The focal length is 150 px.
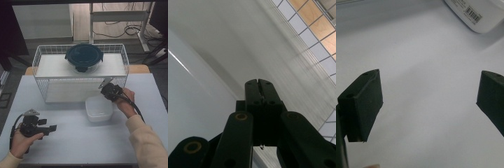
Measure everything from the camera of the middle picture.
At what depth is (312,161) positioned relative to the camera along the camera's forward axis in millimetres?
48

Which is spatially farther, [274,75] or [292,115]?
[274,75]

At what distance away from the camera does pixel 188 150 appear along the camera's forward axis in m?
0.05

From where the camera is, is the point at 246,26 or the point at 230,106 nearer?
the point at 230,106

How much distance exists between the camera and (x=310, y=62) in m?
0.22

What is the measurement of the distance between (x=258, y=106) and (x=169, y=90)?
113 mm

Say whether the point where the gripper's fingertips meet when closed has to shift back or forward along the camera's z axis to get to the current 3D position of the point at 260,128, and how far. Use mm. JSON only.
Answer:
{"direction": "back", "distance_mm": 32}

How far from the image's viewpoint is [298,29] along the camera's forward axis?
22.7 cm

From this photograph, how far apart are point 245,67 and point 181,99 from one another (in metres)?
0.08

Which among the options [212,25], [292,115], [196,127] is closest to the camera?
[292,115]

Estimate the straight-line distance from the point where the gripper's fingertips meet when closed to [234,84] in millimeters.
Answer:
57

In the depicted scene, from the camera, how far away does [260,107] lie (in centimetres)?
7.9

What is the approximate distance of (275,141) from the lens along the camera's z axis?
82mm

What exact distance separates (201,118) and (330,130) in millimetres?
164

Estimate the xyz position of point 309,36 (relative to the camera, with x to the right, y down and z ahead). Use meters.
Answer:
(0.085, -0.072, 0.231)

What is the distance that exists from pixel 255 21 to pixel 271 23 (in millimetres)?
24

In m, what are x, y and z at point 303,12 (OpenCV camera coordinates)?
(0.083, -0.116, 0.249)

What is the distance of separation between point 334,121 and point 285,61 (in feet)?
0.31

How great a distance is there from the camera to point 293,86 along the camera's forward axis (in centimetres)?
19.3

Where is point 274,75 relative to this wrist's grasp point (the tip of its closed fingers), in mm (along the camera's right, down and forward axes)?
(23, -16, 74)

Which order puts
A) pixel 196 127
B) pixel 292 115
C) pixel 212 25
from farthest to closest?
pixel 212 25 > pixel 196 127 > pixel 292 115

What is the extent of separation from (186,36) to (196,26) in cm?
1.7

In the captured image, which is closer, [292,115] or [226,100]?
[292,115]

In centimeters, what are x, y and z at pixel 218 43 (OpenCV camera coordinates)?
(-3.8, -4.7, 17.1)

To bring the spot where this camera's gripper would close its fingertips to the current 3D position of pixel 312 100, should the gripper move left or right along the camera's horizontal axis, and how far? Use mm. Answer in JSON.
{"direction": "right", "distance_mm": 74}

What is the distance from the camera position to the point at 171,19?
159 millimetres

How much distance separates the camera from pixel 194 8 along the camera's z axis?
0.17 m
